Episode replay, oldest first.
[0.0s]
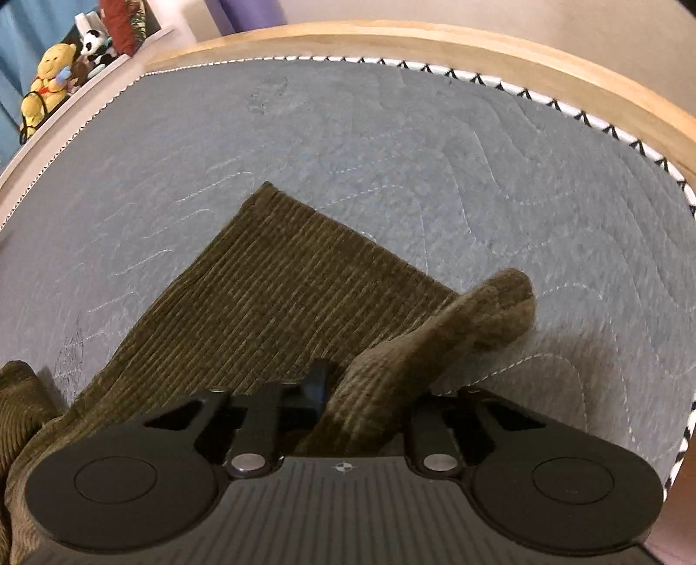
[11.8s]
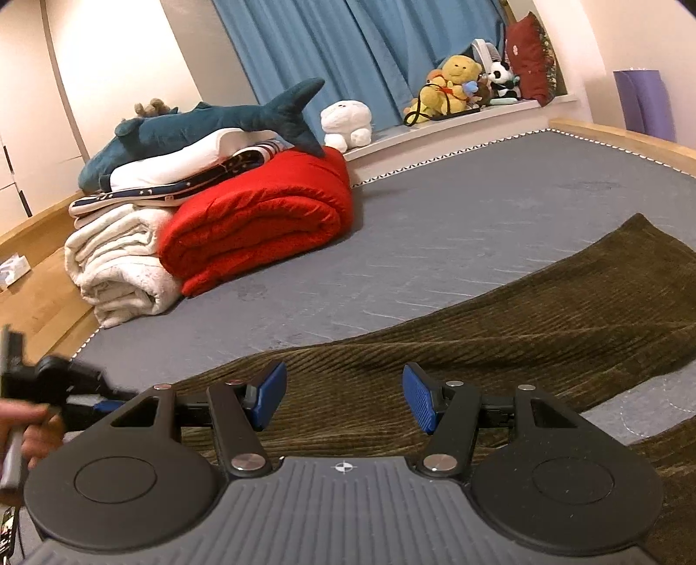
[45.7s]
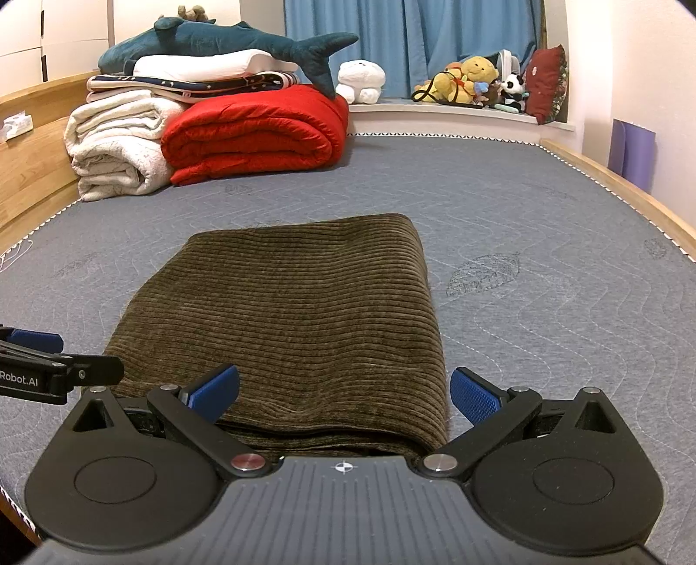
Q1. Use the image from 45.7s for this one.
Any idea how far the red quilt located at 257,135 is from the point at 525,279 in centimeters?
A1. 79.8

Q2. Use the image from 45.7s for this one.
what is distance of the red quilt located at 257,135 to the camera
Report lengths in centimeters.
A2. 83.6

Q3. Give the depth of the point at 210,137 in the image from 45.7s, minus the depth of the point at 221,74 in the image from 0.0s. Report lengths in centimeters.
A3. 37.5

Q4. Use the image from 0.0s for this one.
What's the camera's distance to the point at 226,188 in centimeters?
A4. 25.7

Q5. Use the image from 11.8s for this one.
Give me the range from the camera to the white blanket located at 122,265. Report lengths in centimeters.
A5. 90.3

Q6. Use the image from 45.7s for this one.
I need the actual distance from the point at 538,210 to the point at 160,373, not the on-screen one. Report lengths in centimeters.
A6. 68.6

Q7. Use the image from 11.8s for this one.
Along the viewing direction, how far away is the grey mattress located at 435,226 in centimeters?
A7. 64.4

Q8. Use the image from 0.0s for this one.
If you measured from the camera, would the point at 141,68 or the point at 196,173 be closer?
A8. point at 196,173

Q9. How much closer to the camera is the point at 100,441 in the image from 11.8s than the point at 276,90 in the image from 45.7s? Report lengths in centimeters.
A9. 81.8

